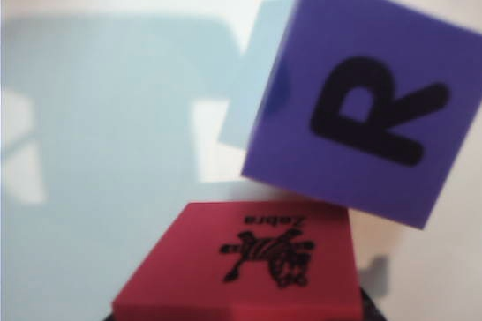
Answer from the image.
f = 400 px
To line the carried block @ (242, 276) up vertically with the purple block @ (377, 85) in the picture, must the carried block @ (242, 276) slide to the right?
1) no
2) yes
2)
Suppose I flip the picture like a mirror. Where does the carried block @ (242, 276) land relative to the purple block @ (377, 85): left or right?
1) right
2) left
1)
